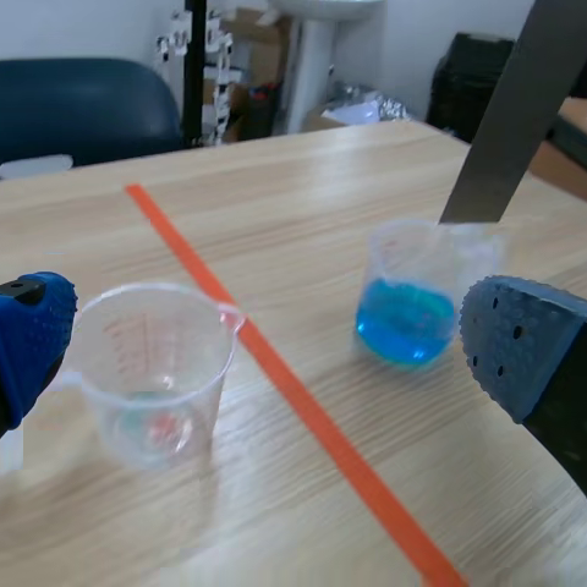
Width-wise, the blue solution comes in at 0.07 m.
Judging by eye, the blue solution is 0.36 m from the camera.
